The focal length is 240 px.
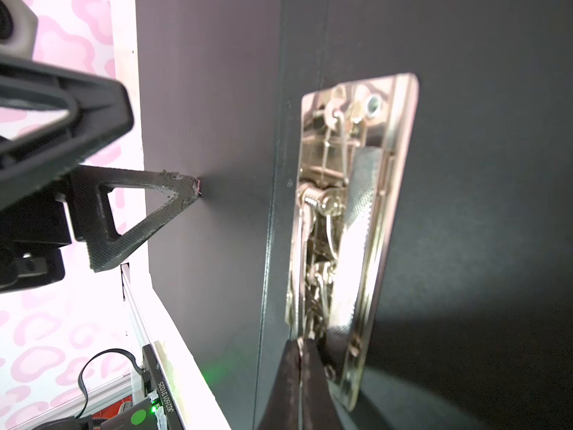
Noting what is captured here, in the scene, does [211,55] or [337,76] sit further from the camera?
[211,55]

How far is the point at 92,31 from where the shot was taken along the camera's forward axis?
15.87 inches

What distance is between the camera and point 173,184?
16.8 centimetres

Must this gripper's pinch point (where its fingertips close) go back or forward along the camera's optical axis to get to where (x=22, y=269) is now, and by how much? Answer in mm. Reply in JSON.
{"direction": "forward", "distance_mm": 23}

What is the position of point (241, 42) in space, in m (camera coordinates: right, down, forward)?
(-0.020, -0.071, 0.108)

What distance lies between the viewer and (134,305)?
45.6 centimetres

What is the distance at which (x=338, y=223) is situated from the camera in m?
0.083

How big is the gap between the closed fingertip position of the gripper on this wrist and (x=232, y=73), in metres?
0.119

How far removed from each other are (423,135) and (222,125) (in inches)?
4.03

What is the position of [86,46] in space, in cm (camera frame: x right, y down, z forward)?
(-32.0, -25.4, 40.3)

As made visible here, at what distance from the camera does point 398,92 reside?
60 mm

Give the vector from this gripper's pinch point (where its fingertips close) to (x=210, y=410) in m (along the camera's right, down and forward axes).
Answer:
(-0.068, 0.103, 0.111)

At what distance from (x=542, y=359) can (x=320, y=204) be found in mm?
64

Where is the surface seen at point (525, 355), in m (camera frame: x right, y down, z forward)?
(0.052, 0.028, 0.049)

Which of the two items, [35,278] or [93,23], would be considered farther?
[93,23]

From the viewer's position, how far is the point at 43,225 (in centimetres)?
13.8

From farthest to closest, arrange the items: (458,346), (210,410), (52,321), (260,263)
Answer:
(52,321) > (210,410) > (260,263) > (458,346)

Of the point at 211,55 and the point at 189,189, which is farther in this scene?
the point at 189,189

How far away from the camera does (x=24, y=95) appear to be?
0.079m

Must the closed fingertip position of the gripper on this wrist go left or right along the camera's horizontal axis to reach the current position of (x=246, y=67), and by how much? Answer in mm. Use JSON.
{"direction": "left", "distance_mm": 22}

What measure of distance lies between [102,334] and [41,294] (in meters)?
0.148

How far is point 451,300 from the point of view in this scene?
0.059 m

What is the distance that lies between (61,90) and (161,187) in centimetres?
9.2

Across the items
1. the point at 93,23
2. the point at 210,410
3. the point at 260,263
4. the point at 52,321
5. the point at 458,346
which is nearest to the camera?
the point at 458,346

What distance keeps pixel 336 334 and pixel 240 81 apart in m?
0.109

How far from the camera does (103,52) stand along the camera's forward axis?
417mm

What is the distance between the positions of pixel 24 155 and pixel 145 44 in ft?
0.666
